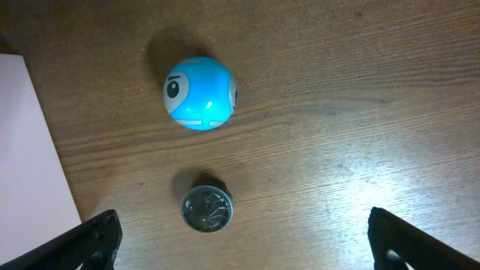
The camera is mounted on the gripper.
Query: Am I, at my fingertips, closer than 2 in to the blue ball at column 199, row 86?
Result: no
